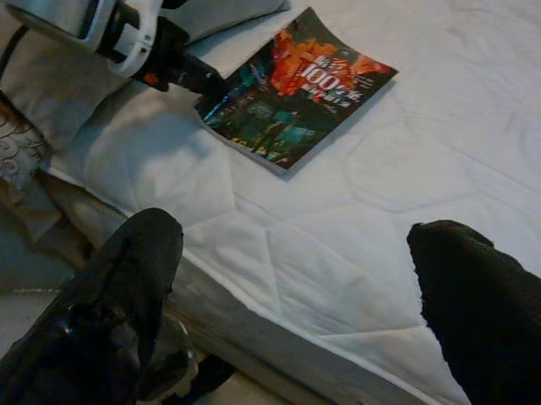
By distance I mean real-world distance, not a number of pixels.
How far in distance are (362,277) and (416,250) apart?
0.677ft

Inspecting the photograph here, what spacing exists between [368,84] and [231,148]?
177mm

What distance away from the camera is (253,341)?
43.9 centimetres

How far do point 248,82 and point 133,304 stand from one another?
37.3 centimetres

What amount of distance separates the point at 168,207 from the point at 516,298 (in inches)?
13.54

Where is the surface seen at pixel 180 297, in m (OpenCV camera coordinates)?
(-0.119, 0.131, 0.462)

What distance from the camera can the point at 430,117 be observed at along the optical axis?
1.234ft

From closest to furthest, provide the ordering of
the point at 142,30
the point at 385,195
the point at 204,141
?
the point at 142,30
the point at 385,195
the point at 204,141

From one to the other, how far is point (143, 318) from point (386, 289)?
254mm

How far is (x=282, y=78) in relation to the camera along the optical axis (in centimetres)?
41.6

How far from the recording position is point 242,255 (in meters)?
0.333

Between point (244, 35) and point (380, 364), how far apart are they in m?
0.446

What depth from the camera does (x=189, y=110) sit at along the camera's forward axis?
1.331 ft

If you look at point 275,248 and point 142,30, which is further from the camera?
point 275,248

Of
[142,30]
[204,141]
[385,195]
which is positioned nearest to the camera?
[142,30]

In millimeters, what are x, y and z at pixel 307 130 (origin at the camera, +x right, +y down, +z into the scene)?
(40, -74, 364)

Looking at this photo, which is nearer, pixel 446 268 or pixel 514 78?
pixel 446 268

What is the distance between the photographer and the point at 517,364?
0.061 meters

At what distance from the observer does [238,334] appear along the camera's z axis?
0.447m

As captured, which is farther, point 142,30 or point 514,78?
point 514,78

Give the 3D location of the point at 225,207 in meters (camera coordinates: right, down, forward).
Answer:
(-0.045, 0.007, 0.349)

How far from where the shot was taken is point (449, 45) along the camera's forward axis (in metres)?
0.458

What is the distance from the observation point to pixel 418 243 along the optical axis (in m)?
0.097
